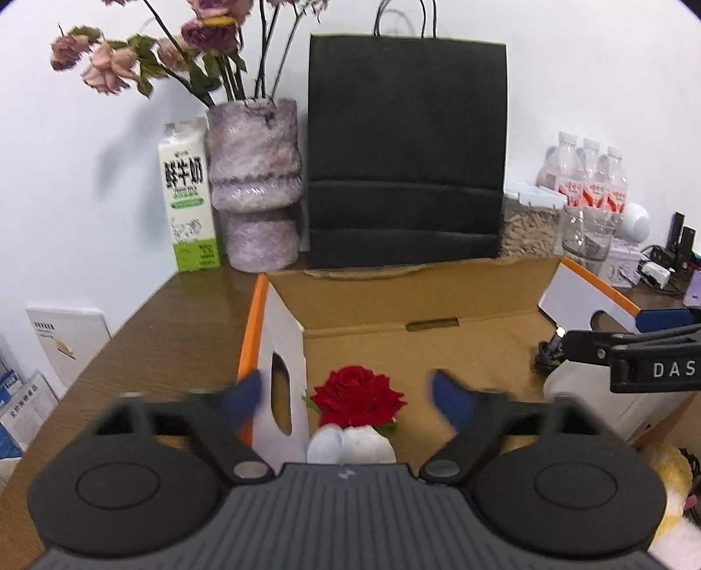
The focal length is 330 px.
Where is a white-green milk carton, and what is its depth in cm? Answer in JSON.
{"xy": [181, 149], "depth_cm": 38.6}
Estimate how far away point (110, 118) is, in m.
0.440
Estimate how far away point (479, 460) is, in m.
0.062
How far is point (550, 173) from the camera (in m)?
0.431
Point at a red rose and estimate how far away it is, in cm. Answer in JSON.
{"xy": [356, 397], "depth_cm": 20.8}
